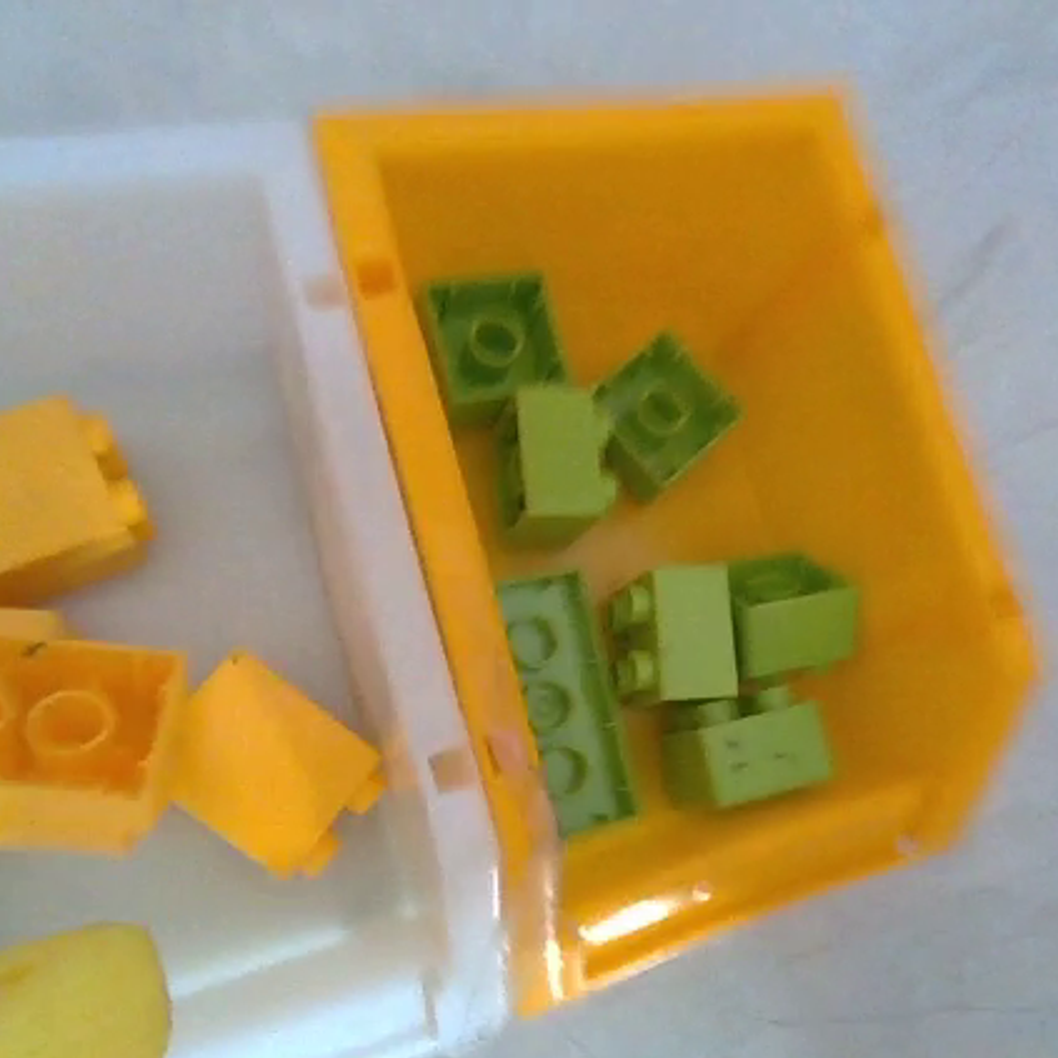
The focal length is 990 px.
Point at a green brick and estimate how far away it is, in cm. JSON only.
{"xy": [669, 411], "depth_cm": 25.6}
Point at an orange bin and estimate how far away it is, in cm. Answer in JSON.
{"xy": [719, 223], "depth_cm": 23.4}
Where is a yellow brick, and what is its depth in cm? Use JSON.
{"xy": [13, 506], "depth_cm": 19.6}
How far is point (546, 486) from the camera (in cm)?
22.7
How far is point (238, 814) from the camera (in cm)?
19.7
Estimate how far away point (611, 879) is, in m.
0.21
